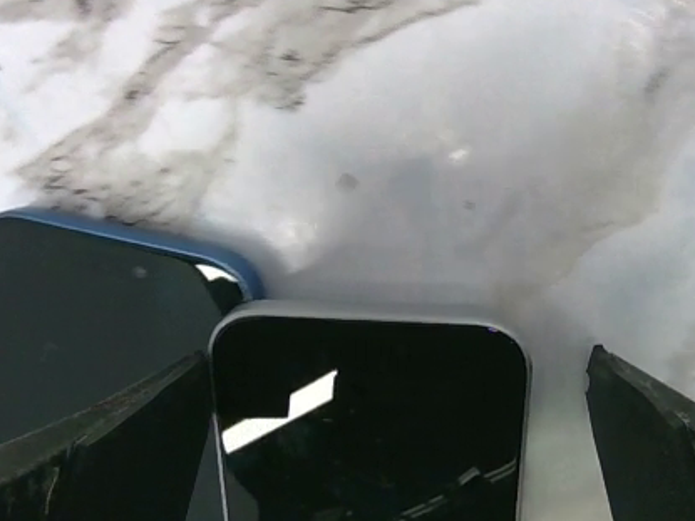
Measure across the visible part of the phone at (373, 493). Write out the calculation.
Actual size ≈ 7.0 cm
Edge pixels: (225, 493), (518, 493)
Apparent size = 518 − 225 = 293 px
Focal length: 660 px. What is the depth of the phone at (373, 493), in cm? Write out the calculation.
Distance from the camera = focal length × actual size / apparent size = 660 × 7.0 / 293 = 15.8 cm
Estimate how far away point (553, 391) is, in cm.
15.6
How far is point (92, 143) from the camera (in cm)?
15.6
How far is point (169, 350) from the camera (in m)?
0.157
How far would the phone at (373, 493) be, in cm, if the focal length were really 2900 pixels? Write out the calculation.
Distance from the camera = focal length × actual size / apparent size = 2900 × 7.0 / 293 = 69.3 cm
